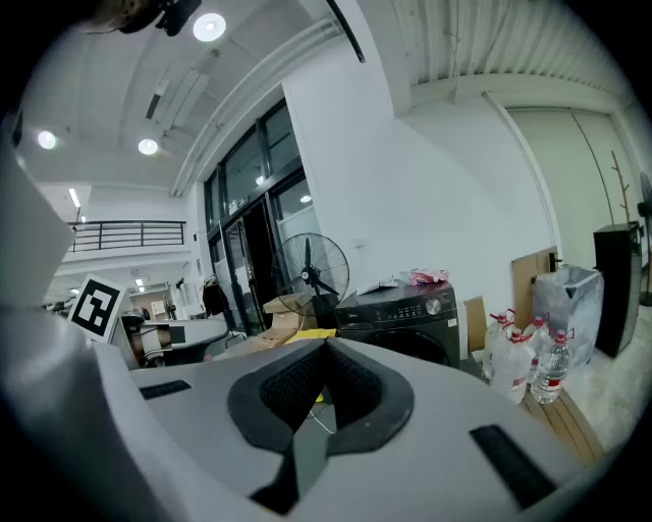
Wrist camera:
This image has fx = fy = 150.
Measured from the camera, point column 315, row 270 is 144 cm away.
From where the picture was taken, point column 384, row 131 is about 123 cm away.
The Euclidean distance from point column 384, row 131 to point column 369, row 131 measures 16 cm.
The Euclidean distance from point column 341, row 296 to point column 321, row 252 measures 44 cm.
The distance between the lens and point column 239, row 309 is 300 cm.
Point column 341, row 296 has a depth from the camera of 135 cm.
